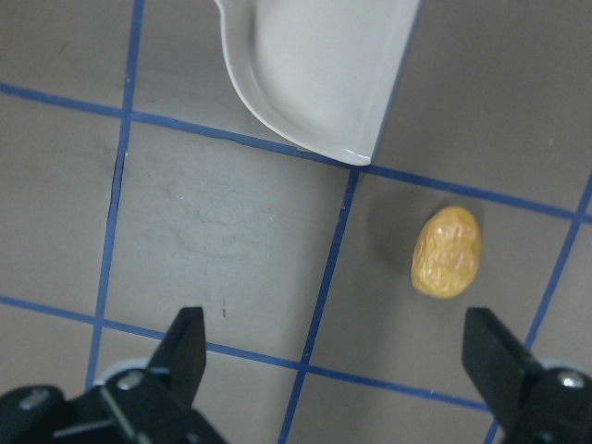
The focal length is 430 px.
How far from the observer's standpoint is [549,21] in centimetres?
41.7

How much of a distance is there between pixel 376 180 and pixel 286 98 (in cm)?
12.3

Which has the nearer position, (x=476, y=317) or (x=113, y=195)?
(x=476, y=317)

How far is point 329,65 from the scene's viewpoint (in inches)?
16.37

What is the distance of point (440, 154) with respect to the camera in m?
0.43

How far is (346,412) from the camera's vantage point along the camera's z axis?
47.4 cm

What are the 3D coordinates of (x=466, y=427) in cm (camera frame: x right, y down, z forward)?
(18.7, 23.3, 47.9)

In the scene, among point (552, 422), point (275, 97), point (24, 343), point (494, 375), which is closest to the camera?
point (552, 422)

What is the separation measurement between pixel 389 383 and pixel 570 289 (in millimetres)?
218

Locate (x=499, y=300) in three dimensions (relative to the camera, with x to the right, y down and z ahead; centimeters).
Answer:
(21.4, 8.5, 45.8)

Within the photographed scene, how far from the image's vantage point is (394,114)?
42.7 cm

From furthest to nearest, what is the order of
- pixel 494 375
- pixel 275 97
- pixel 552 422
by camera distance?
pixel 275 97, pixel 494 375, pixel 552 422

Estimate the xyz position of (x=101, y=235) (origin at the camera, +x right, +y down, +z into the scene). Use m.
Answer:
(-0.204, 0.015, 0.439)

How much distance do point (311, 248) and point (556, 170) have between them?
10.40 inches

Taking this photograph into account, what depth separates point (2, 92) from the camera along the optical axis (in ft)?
1.36

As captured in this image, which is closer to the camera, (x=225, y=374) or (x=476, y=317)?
(x=476, y=317)

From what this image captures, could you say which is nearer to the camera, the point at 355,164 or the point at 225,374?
the point at 355,164

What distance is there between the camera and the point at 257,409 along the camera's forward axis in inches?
18.62

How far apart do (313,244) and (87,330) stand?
0.852ft

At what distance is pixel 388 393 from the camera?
1.547 ft

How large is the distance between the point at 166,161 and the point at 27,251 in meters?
0.17

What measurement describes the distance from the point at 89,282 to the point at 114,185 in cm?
10.7

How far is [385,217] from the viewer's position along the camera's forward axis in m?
0.44
